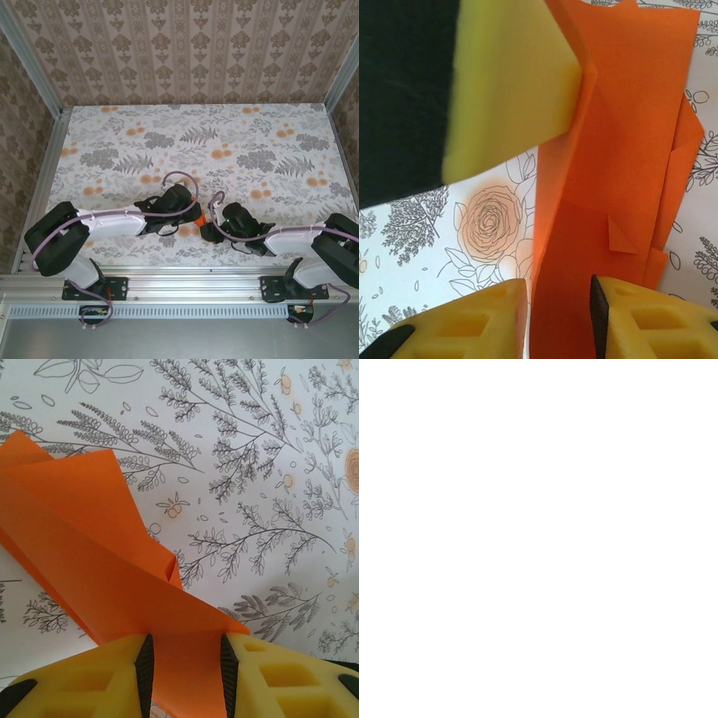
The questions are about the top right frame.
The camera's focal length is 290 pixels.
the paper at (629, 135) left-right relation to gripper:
Right.
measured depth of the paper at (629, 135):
11.5 cm.
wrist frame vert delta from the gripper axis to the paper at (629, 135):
Up: 3.9 cm.
